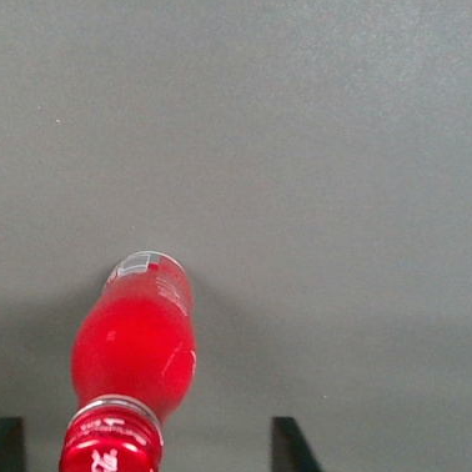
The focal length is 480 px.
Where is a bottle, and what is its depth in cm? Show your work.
Location: (134, 358)
Edges: (72, 369), (181, 400)
Span in pixels = sqrt((181 - 72)^2 + (400 - 369)^2) = 113 px
Real span: about 3.9 cm
Distance from the camera = focal length * real span / span in pixels = 480 * 3.9 / 113 = 16.6 cm
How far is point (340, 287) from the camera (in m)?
0.31
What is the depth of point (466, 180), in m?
0.30
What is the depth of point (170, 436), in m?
0.33
